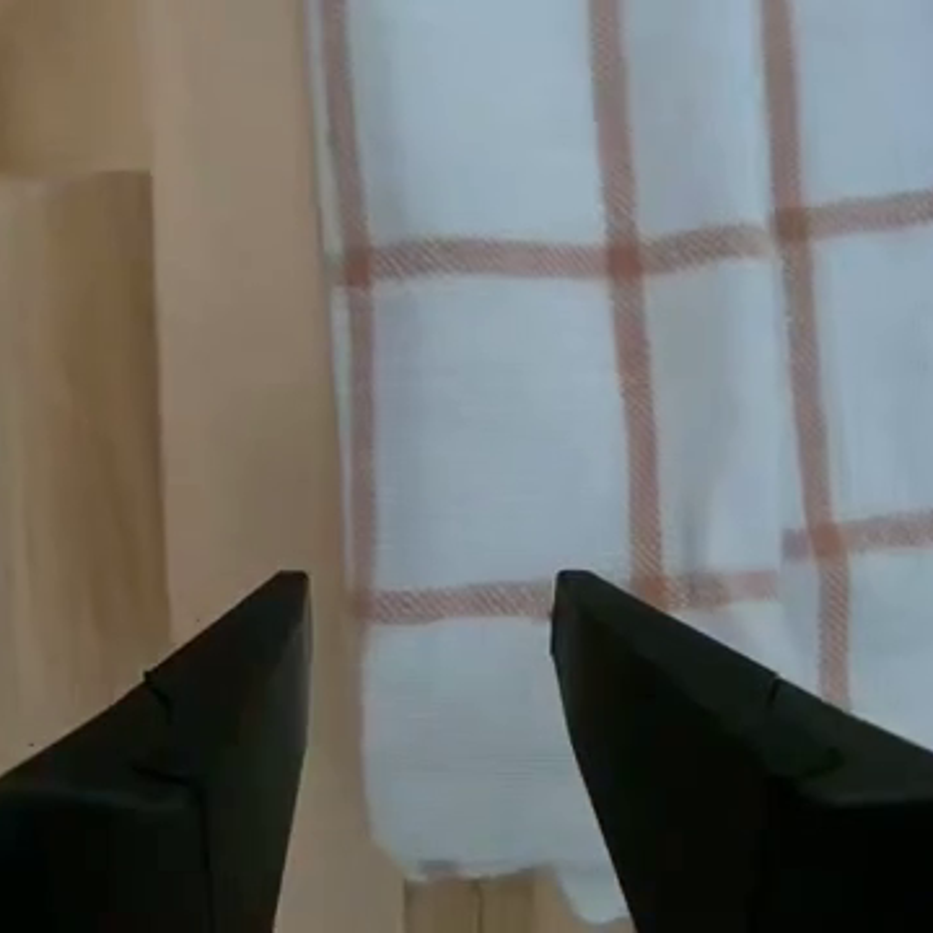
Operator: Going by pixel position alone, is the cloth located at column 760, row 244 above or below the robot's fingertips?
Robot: Above
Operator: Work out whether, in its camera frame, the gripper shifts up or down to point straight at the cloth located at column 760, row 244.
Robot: Up
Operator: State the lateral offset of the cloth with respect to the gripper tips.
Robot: 2.9 inches right
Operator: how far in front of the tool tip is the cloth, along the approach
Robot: 3.3 inches
